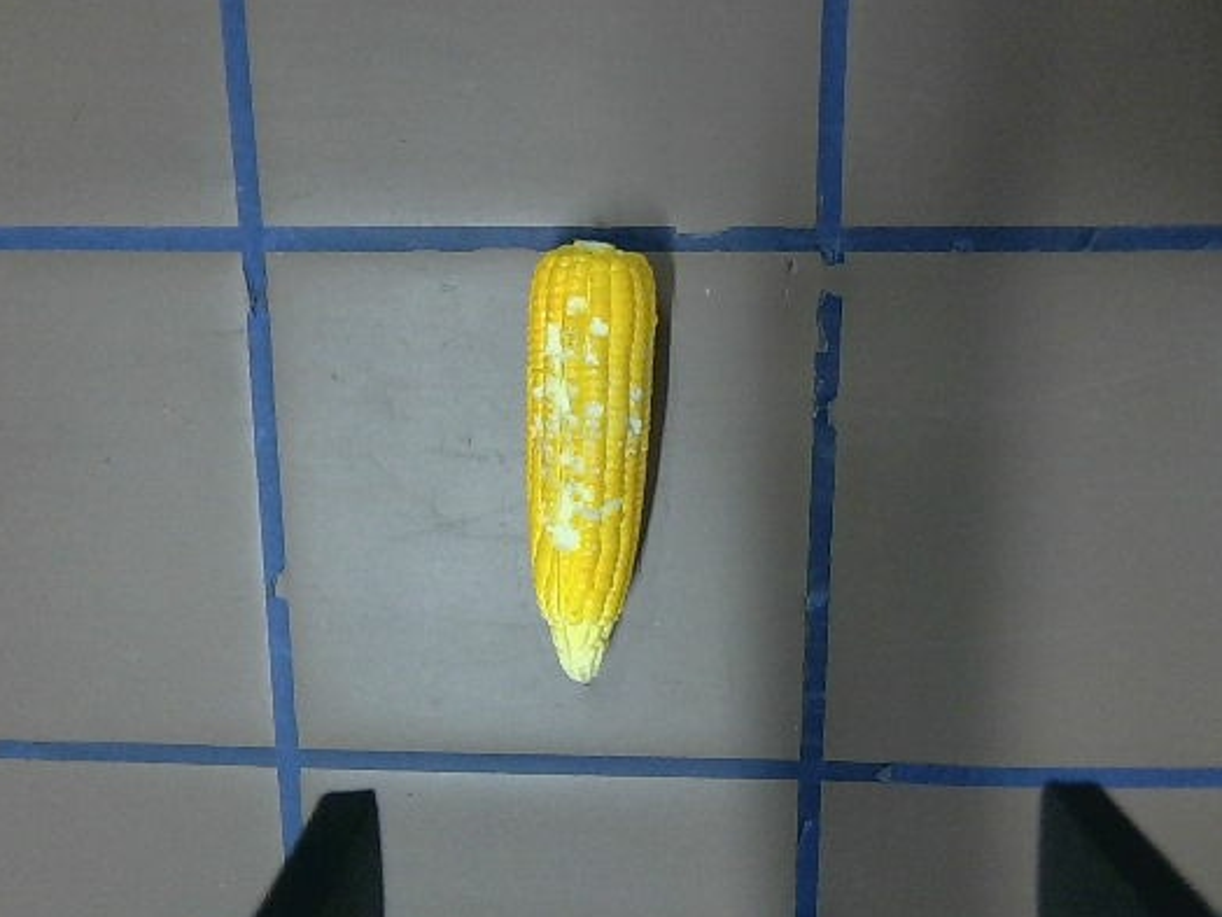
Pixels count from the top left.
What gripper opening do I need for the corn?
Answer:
47 mm
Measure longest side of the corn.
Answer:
186 mm
